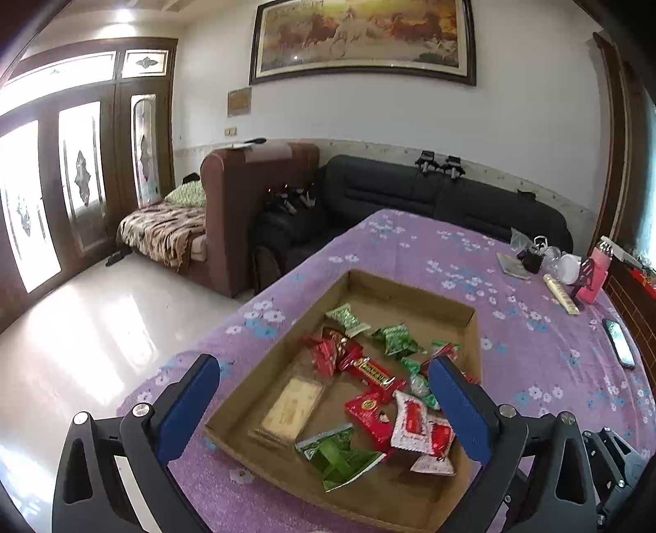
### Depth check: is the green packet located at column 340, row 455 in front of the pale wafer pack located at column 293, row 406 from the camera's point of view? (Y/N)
Y

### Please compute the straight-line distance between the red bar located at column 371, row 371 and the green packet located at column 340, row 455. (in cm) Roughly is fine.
10 centimeters

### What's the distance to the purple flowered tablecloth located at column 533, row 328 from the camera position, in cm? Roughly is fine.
33 centimeters

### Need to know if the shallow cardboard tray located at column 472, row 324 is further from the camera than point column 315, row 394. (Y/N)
Y

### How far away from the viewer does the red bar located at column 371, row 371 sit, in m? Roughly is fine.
0.24 meters

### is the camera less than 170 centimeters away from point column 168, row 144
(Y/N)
N

